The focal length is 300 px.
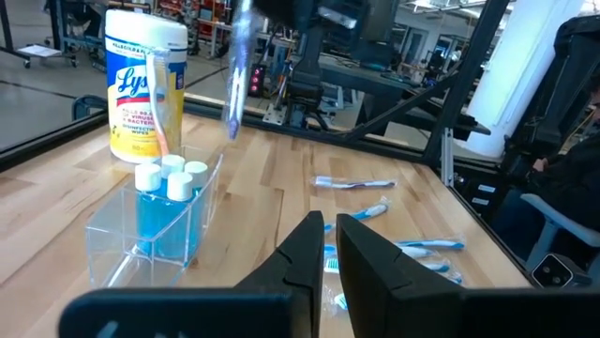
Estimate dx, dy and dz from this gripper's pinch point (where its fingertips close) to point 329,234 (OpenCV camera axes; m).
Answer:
(0.028, 0.069, 0.322)

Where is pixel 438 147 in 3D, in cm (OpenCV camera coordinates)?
(34.9, -6.3, 77.8)

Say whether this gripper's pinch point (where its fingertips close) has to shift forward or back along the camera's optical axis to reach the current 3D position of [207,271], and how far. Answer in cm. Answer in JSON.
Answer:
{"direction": "forward", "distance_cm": 21.5}

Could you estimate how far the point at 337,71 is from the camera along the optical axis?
1.130 meters

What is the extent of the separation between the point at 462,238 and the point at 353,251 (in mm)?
503

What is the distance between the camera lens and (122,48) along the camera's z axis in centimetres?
40.9

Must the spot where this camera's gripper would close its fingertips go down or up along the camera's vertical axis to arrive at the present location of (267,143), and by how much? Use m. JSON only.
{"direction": "up", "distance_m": 0.084}

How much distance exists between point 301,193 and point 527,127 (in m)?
0.676

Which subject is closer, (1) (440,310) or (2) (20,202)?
(1) (440,310)

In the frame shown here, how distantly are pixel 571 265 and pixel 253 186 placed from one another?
461mm

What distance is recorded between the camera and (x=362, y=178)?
627 mm

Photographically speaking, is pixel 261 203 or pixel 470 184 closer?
pixel 261 203

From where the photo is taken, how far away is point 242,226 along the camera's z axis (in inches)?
15.95

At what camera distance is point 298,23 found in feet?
1.148

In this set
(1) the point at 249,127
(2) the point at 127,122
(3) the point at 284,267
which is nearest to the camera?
(3) the point at 284,267

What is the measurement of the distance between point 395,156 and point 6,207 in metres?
0.735

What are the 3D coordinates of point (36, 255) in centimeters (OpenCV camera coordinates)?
(-25.9, 8.1, 29.2)

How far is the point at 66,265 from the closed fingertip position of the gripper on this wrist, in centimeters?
30.8

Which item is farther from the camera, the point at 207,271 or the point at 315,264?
the point at 207,271

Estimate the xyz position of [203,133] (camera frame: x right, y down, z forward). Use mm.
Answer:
(-211, -82, 648)

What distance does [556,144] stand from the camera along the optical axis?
77.0cm

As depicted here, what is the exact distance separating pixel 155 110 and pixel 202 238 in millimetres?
213

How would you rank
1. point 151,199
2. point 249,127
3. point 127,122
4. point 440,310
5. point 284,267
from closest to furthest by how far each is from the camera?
point 440,310 → point 284,267 → point 151,199 → point 127,122 → point 249,127

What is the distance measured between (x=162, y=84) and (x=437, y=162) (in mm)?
661

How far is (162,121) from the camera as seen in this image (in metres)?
0.468

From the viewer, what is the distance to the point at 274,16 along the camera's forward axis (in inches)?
12.72

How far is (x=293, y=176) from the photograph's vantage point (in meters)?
0.565
